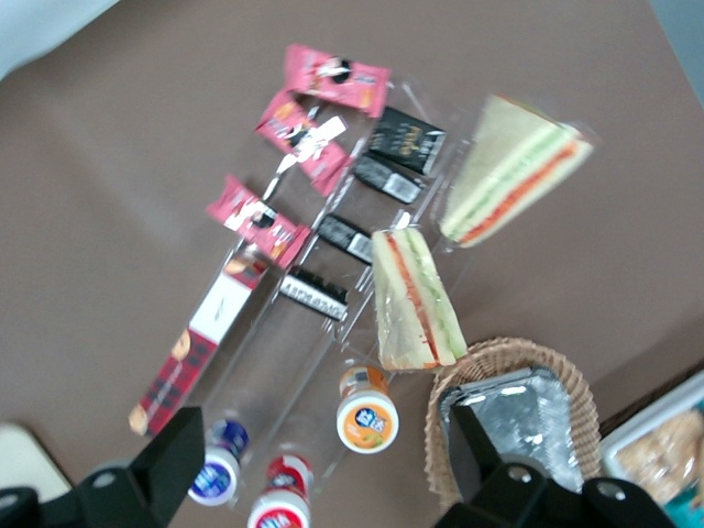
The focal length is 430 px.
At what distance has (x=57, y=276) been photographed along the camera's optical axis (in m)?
0.580

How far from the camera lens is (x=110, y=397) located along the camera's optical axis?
60.6 centimetres

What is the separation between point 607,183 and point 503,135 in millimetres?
315

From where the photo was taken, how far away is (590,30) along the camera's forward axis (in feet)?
1.839

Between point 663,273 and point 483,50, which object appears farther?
point 663,273

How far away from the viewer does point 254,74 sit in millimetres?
554

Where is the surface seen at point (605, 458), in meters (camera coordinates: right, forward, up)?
(0.352, 0.594, -0.275)

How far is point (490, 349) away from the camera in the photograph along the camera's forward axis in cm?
55.0

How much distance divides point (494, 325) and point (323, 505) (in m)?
0.373

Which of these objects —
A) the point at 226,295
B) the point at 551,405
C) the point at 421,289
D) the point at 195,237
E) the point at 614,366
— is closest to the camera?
the point at 421,289

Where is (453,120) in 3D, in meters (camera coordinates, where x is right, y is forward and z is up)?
(0.131, 0.570, 0.194)

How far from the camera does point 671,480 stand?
595mm

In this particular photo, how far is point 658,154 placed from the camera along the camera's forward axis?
58.5 centimetres

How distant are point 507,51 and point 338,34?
8.90 inches

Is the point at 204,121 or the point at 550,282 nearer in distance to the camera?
the point at 204,121

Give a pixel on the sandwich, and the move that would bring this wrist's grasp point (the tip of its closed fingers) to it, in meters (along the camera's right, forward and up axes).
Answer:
(518,169), offset (0.145, 0.199, 0.133)

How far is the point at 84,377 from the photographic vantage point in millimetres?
601

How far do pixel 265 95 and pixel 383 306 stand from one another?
13.19 inches
